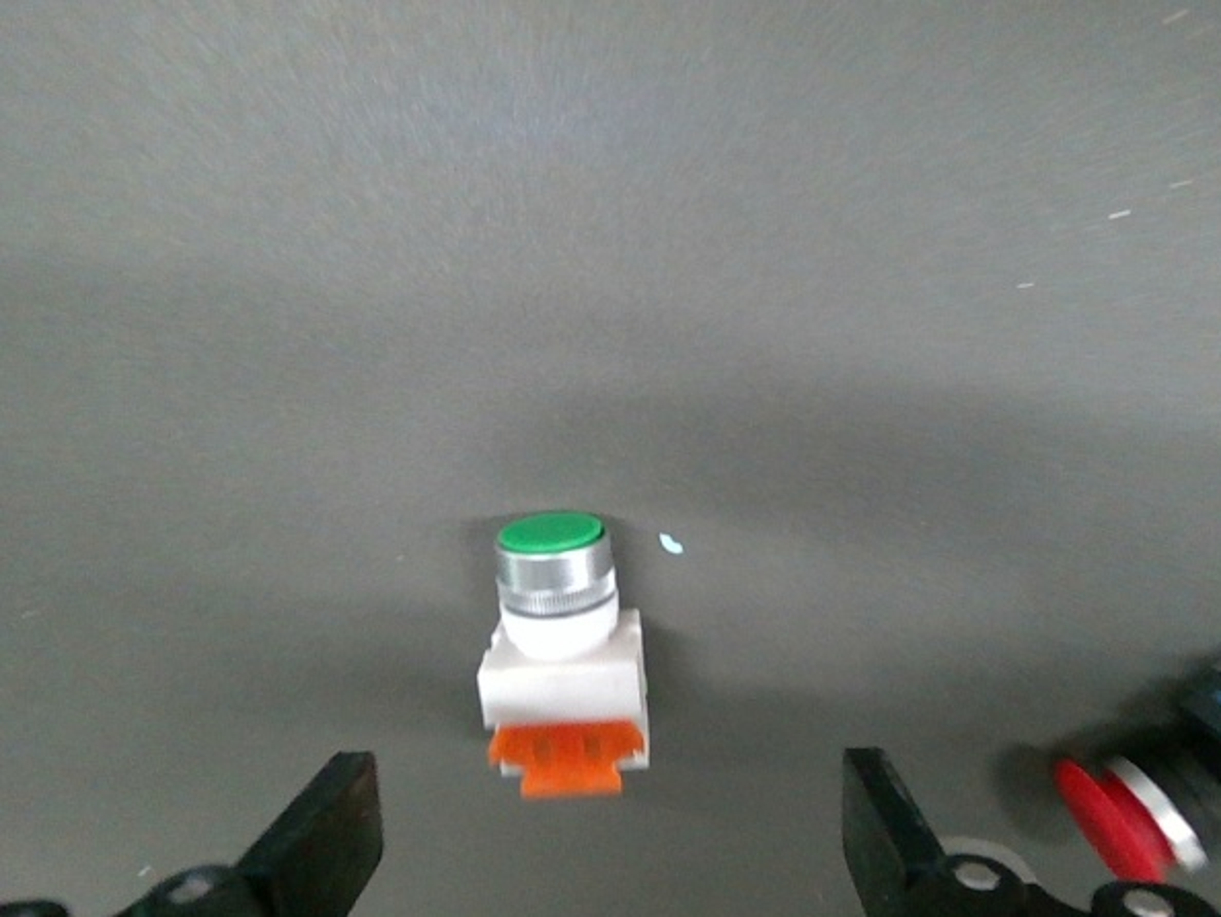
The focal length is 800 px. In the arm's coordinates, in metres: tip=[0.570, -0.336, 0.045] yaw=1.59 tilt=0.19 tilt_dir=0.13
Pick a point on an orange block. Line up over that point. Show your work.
Orange block: at (568, 759)
Where the gripper would land: (617, 743)
Offset right in the image ≈ -0.012 m
Offset up in the image ≈ -0.004 m
Image right, in the arm's axes = (cos(yaw), sin(yaw)) = (cos(1.59), sin(1.59)) = (-0.019, 1.000)
Image up, in the arm's axes = (-sin(yaw), cos(yaw)) = (-1.000, -0.019)
Move = offset right × image right + offset up × image up = -0.012 × (-0.019, 1.000) + (-0.004) × (-1.000, -0.019) = (0.004, -0.012) m
Target = tip + move = (0.570, -0.336) + (0.004, -0.012) = (0.574, -0.348) m
Distance to move = √(0.004² + (-0.012)²) = 0.013 m
Lined up to begin with (within 0.02 m)? 0.013 < 0.02, so yes
